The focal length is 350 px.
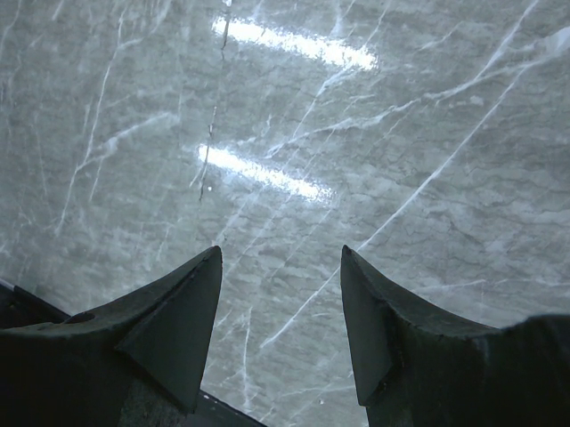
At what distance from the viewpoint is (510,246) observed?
0.832 feet

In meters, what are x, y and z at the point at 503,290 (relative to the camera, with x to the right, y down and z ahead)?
(0.161, 0.060, 0.264)

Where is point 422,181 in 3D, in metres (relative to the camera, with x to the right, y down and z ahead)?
(0.098, -0.022, 0.262)

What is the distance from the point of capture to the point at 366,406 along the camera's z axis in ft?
0.316

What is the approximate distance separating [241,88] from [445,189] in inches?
7.14

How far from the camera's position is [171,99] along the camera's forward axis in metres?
0.319

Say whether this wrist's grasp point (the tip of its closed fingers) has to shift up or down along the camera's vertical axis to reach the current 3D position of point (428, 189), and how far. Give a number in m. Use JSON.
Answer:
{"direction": "up", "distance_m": 0.035}

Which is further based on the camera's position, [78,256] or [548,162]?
[78,256]

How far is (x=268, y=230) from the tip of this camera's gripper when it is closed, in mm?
174

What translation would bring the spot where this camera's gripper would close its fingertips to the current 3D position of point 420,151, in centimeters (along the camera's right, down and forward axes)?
(10.0, -6.3, 10.8)

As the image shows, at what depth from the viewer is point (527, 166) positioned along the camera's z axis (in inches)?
9.27

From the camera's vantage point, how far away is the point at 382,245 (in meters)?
0.288

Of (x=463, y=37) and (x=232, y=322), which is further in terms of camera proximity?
(x=232, y=322)

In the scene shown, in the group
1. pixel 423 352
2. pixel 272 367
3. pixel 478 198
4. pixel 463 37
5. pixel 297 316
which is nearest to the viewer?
pixel 423 352

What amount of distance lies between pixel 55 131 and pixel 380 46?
0.353 m

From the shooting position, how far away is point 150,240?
380 mm

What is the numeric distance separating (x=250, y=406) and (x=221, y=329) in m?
0.102

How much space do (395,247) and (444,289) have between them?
5.1 cm

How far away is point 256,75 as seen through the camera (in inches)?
11.19

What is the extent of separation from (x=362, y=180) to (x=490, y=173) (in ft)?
0.295

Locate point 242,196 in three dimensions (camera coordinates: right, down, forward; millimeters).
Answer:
(-45, -14, 322)

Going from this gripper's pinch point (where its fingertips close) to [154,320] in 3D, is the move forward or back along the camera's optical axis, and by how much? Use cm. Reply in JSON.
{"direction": "back", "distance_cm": 7.0}

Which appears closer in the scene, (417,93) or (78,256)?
(417,93)

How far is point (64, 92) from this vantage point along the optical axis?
363 millimetres

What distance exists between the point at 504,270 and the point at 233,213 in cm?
22.9

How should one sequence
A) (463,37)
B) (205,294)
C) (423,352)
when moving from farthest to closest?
(463,37), (205,294), (423,352)

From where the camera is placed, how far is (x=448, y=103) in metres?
0.241
